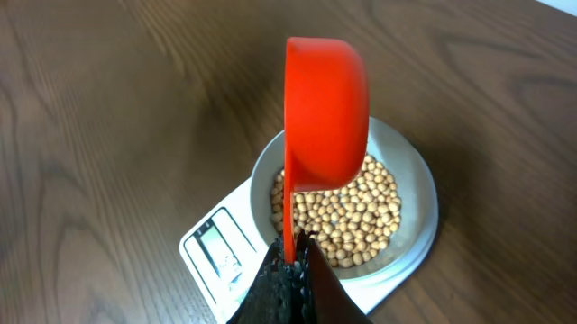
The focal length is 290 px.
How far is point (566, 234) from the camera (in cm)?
22.9
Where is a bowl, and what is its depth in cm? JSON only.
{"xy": [389, 148], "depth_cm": 21.7}
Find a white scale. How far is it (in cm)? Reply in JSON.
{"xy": [223, 246], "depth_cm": 26.7}
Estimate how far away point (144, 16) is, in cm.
47.7
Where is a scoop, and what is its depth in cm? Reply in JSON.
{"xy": [325, 77], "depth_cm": 9.9}
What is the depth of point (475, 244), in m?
0.240
